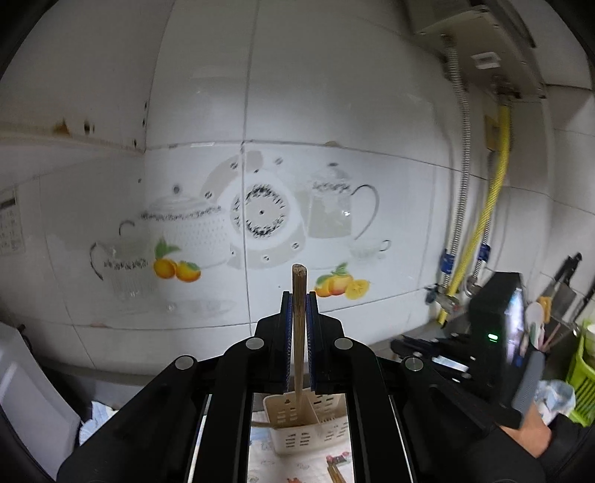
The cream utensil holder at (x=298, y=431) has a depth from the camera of 23 centimetres.
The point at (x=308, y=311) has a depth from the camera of 11 centimetres.
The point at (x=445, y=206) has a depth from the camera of 39 centimetres.
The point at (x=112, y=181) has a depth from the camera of 21 centimetres.
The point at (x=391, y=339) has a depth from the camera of 44 centimetres.
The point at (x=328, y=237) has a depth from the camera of 32 centimetres.
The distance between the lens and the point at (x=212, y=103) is 22 centimetres.
